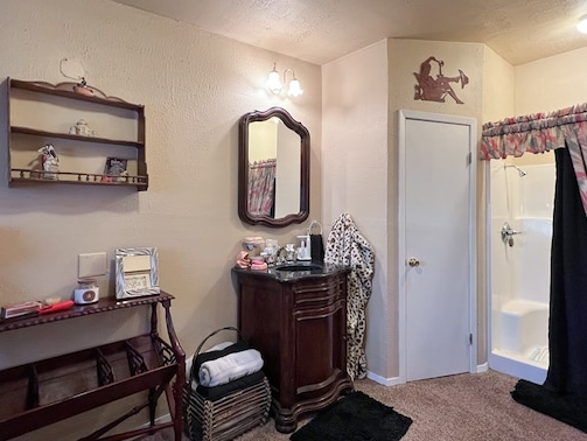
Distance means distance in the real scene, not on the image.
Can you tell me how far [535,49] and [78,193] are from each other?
3446 mm

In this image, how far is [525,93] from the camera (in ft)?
10.1

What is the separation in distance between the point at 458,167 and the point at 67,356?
281 cm

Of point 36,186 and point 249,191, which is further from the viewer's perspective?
point 249,191

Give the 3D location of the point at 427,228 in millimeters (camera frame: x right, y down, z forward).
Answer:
(1009, 53, 2631)

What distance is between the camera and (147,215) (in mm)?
2100

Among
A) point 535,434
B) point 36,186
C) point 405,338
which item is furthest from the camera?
point 405,338

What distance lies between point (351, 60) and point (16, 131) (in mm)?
2239

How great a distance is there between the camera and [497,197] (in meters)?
2.91

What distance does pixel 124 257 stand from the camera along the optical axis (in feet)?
6.25

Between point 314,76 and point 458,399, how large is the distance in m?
2.65

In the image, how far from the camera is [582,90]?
272 cm

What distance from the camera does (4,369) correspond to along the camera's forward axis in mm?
1674

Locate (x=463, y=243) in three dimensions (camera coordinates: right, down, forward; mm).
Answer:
(1326, 173, 2728)

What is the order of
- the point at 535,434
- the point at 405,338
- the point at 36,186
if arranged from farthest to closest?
the point at 405,338 → the point at 535,434 → the point at 36,186

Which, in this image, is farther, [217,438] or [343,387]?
[343,387]

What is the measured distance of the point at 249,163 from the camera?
2.48 meters

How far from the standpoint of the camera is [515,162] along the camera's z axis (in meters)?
3.14

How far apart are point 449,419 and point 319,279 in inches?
46.1

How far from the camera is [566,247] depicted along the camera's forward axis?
2.33 meters

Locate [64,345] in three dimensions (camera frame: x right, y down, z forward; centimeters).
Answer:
(-119, 65, 184)

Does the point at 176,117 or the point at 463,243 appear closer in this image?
the point at 176,117

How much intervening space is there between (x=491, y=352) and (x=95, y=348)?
285 centimetres
